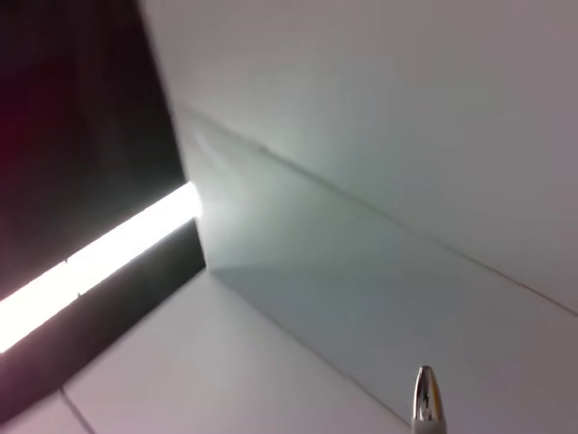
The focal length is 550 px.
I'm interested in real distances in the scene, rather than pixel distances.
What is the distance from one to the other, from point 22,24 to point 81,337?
66.19 inches

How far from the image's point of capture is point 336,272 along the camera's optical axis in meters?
0.802

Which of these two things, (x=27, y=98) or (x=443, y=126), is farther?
(x=27, y=98)

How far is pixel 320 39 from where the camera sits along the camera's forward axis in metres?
0.571

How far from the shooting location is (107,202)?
280.9 centimetres

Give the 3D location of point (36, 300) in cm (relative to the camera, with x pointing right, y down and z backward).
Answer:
(-118.2, 37.7, -252.7)

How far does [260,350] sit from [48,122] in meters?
1.595

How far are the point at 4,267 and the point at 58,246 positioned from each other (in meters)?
0.297

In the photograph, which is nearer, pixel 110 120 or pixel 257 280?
pixel 257 280

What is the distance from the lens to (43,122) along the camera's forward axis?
2167 millimetres

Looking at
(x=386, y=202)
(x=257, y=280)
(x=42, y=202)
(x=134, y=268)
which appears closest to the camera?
(x=386, y=202)

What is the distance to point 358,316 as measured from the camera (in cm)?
81.9

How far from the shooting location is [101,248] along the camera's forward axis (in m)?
2.758

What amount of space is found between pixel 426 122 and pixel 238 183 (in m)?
0.423

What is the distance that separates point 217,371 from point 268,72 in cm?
58.8

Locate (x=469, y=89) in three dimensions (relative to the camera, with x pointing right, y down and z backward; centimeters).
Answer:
(14.8, -11.0, -46.9)

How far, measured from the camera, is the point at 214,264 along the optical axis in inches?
45.43

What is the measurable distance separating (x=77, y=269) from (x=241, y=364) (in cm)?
191.9

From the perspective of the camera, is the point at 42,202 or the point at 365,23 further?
the point at 42,202

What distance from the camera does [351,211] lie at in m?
0.691

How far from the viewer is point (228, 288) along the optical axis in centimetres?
115.5

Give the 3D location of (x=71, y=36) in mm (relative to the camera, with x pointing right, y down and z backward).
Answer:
(-806, -656, -1995)

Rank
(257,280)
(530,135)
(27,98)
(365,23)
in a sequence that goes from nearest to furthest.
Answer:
(530,135)
(365,23)
(257,280)
(27,98)
